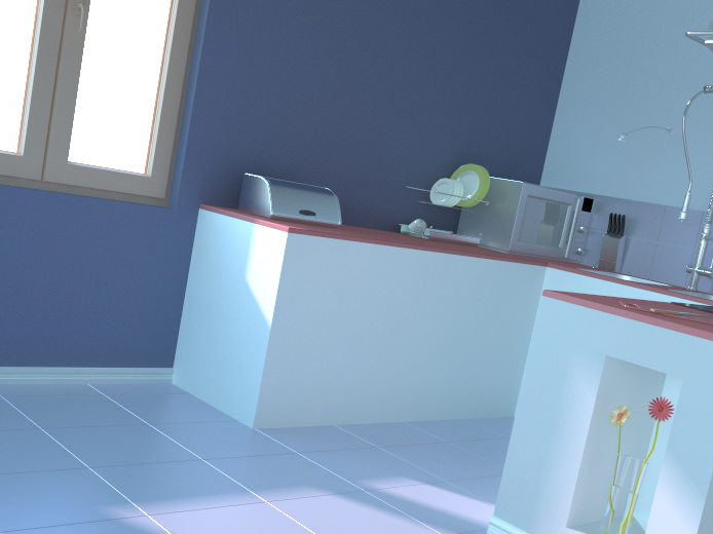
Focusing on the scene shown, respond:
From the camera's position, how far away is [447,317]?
3.89 m

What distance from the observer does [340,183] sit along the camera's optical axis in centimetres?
415

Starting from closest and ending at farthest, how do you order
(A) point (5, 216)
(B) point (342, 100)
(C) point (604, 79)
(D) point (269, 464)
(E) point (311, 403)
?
(D) point (269, 464), (A) point (5, 216), (E) point (311, 403), (B) point (342, 100), (C) point (604, 79)

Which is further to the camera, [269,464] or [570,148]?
[570,148]

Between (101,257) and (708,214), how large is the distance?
269cm

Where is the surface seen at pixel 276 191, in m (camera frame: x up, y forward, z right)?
(0.29, 3.57, -0.31)

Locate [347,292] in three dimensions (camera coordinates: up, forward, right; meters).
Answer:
(-0.10, 3.48, -0.03)

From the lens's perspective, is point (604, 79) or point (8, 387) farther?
point (604, 79)

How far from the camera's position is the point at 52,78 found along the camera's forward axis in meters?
3.24

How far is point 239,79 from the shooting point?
370 centimetres

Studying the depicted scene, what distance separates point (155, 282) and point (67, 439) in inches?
36.9

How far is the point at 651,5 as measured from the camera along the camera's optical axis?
4.68m

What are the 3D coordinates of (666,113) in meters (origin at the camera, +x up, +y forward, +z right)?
(0.75, 4.56, 1.52)

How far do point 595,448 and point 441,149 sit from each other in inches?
90.5

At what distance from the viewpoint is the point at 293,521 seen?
2498 millimetres

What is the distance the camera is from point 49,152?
328 cm

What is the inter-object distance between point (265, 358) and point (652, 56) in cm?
265

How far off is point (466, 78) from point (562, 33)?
2.50ft

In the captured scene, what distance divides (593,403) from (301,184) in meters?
1.69

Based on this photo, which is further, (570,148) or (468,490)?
(570,148)

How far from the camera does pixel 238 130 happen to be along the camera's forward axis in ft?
12.3

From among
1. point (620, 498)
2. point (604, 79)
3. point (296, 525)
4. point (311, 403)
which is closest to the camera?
point (296, 525)

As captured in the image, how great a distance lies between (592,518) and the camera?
8.46ft
